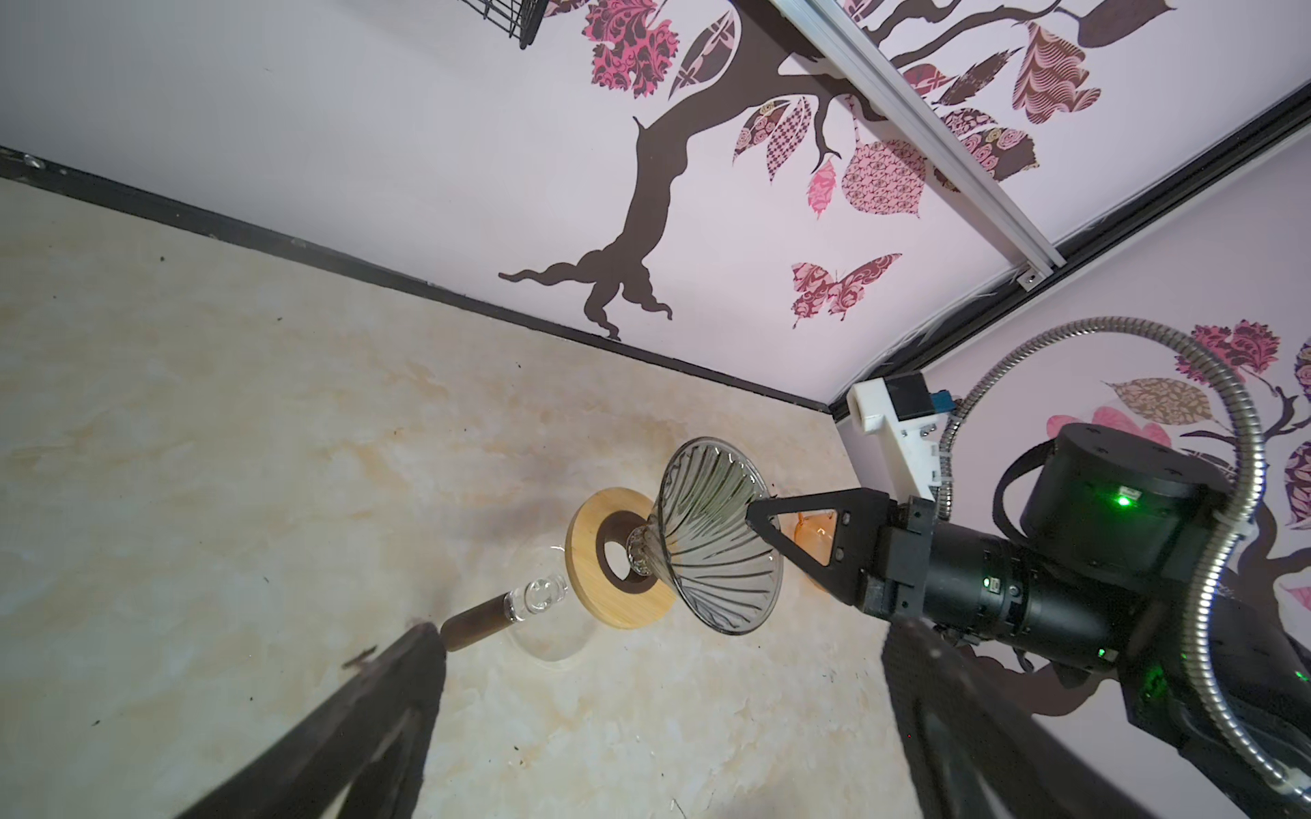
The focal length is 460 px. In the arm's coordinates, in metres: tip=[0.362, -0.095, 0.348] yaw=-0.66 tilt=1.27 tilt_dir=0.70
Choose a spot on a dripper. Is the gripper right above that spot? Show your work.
Dripper: at (715, 540)
Going straight down, the gripper lands at: (379, 780)
Offset right in the image ≈ 0.141 m
Offset up in the image ≈ 0.115 m
Image right, in the arm's axes = (cos(yaw), sin(yaw)) = (cos(-0.66), sin(-0.66)) = (0.790, -0.613)
Image up, in the arm's axes = (-sin(yaw), cos(yaw)) = (0.613, 0.790)
Move = offset right × image right + offset up × image up = 0.141 × (0.790, -0.613) + 0.115 × (0.613, 0.790) = (0.182, 0.004) m
New position = tip + move = (0.362, -0.095) + (0.182, 0.004) = (0.544, -0.091) m
Distance to move = √(0.182² + 0.004²) = 0.182 m
Lined up (within 0.02 m)? 0.182 ≥ 0.02, so no
